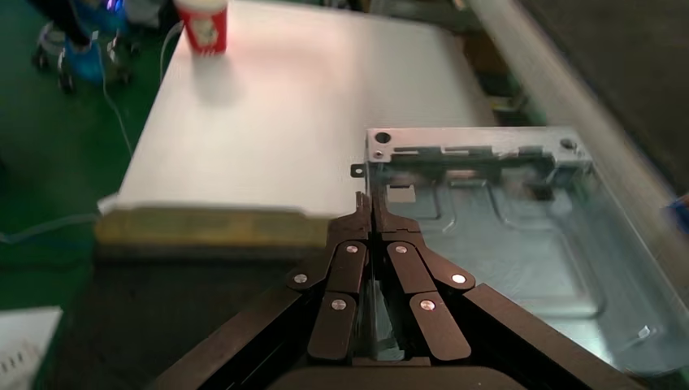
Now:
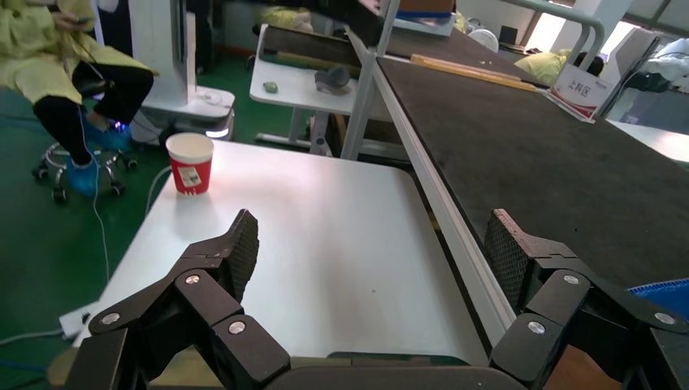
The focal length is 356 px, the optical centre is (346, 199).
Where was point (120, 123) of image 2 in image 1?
[113, 1]
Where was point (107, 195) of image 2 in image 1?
[115, 84]
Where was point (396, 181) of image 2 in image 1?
[438, 41]
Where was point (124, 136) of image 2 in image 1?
[120, 15]
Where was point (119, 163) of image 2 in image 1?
[120, 49]
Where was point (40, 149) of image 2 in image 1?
[33, 33]
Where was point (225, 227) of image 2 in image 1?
[252, 90]
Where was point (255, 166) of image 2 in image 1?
[276, 24]
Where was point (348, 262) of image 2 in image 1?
[392, 126]
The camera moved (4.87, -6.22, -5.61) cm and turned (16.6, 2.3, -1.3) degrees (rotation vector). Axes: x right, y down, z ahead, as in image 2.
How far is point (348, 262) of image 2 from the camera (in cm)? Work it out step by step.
Match in image 1: (392, 126)
Lens distortion: small
With the camera's turn undone = (392, 126) rotated by (-16.6, -2.3, 1.3) degrees = (377, 231)
Parallax in y = 231 − 262 = -31 px
Pixels from centre = 231 − 199 = 32 px
Depth = (focal length × move down − pixels from centre × move ahead) ÷ parallax = (356 × (-6.22) − 32 × (-5.61)) ÷ (-31) = (-2214.32 − (-179.52)) ÷ (-31) = -2034.8 ÷ (-31) = 65.6 cm
